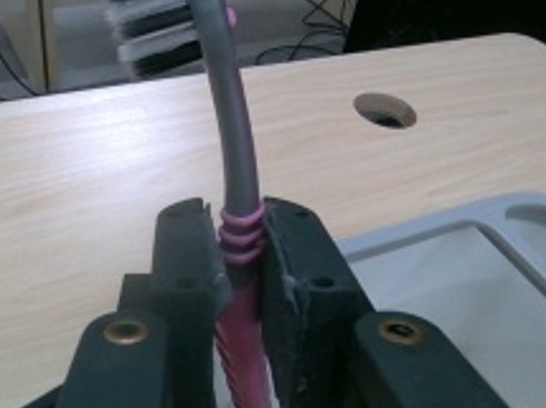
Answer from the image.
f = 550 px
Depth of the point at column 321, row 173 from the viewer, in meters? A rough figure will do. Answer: 0.37 m from the camera.
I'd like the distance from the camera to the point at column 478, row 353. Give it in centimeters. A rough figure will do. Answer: Close to 24 cm.
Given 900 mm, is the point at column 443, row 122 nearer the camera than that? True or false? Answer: true
